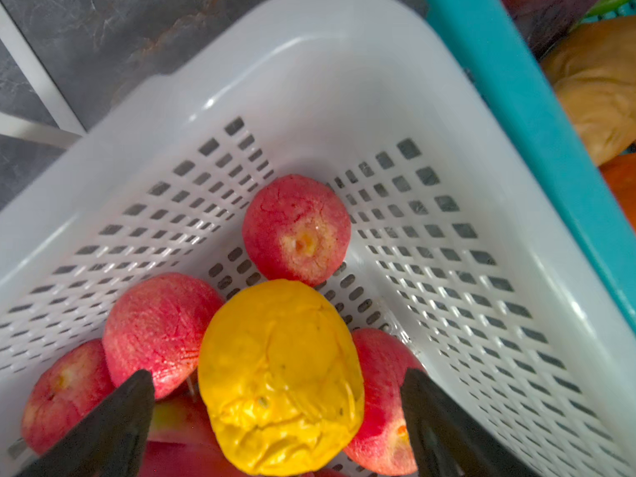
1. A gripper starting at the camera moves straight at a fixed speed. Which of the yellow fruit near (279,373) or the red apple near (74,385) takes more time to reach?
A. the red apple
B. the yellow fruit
A.
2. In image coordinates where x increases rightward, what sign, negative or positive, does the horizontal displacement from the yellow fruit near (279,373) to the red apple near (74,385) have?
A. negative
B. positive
A.
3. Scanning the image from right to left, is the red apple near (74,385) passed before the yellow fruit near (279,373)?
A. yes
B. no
B.
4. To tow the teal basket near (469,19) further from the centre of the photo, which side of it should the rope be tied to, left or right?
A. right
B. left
A.
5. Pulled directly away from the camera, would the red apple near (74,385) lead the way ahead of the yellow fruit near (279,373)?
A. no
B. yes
B.
